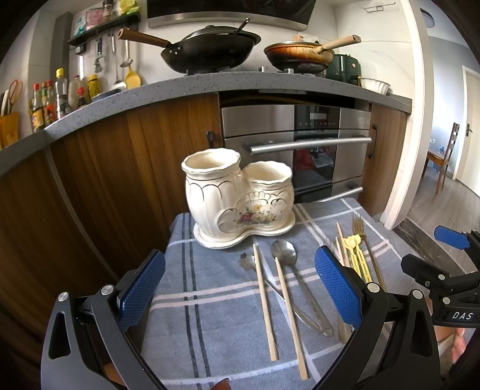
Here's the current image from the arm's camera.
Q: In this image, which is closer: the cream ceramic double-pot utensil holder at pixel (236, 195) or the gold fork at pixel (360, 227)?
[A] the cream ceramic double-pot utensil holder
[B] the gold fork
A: A
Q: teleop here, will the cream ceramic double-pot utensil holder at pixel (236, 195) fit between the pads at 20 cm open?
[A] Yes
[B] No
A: A
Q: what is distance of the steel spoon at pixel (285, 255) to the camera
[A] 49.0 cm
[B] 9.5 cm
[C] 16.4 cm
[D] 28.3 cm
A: D
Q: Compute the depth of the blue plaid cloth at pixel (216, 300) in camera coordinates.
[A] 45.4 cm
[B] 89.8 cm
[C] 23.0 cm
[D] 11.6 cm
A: C
